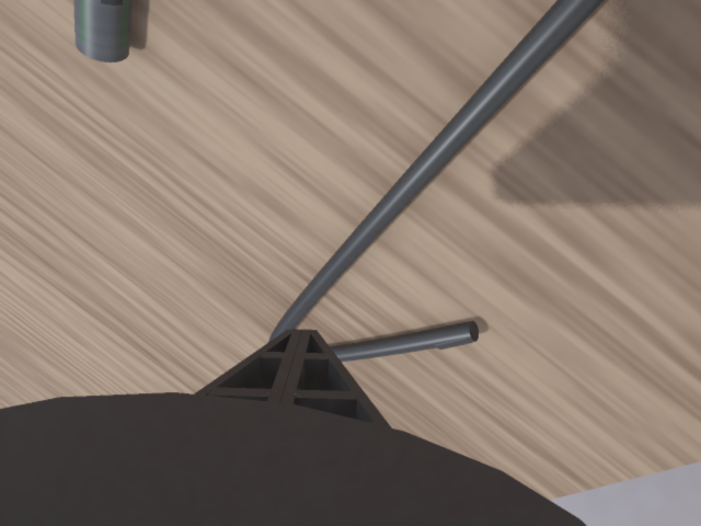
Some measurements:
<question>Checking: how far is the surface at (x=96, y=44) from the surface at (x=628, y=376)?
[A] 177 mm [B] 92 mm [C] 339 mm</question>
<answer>[A]</answer>
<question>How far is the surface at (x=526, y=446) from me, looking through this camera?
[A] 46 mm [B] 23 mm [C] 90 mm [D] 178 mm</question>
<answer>[D]</answer>
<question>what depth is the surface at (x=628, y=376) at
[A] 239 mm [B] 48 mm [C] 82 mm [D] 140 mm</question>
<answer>[D]</answer>
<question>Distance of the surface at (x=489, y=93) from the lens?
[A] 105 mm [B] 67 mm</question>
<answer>[A]</answer>
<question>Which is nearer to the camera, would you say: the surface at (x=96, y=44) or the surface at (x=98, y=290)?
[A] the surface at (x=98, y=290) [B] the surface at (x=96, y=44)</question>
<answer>[B]</answer>
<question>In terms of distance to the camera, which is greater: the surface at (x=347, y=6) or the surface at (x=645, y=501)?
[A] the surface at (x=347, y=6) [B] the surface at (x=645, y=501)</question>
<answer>[B]</answer>
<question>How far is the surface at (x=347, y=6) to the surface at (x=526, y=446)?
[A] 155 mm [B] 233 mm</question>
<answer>[A]</answer>
